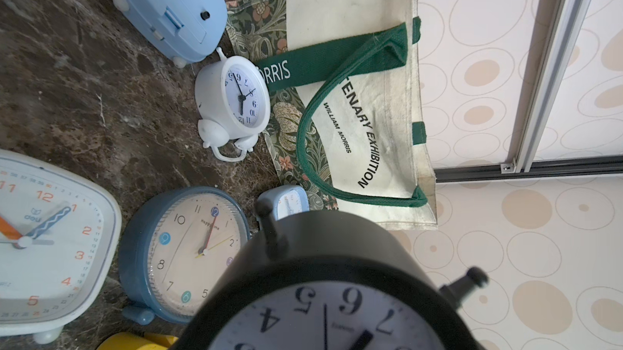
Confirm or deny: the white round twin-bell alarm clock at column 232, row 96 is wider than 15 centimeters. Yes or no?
no
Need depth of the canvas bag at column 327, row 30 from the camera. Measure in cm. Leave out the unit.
28.6
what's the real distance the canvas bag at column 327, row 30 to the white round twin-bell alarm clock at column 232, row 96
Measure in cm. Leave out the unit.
13.0
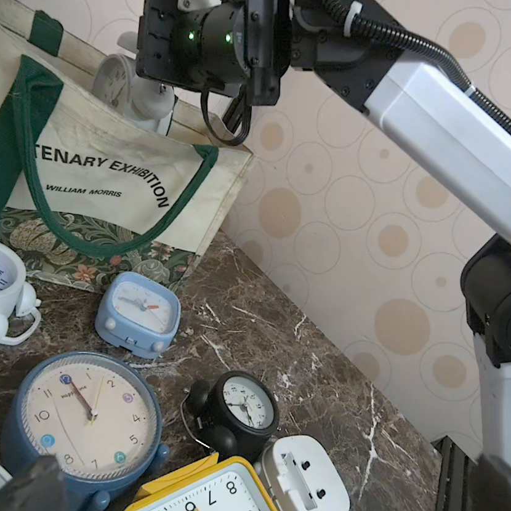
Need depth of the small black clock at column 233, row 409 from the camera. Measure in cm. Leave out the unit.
44.8
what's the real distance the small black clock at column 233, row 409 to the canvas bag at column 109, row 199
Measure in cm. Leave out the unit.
25.5
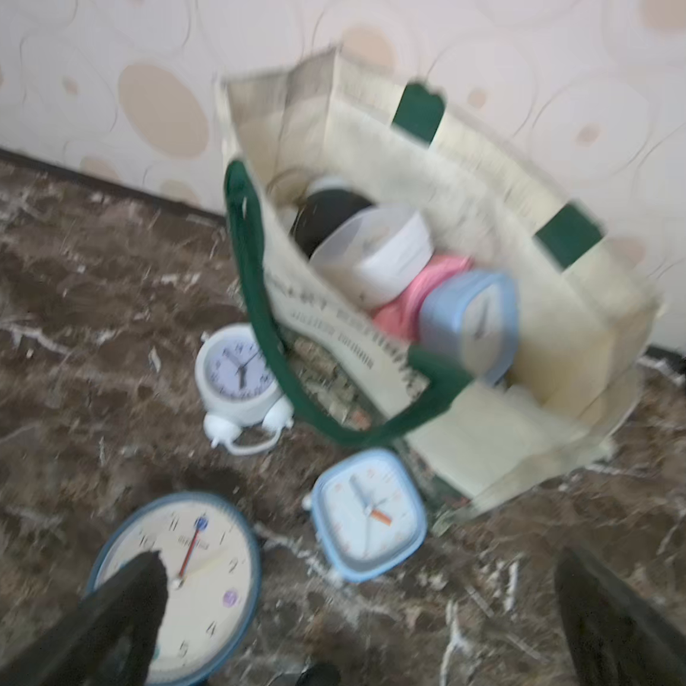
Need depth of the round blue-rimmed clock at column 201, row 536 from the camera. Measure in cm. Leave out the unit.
32.2
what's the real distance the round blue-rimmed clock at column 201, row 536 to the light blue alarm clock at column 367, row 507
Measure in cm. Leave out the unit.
13.9
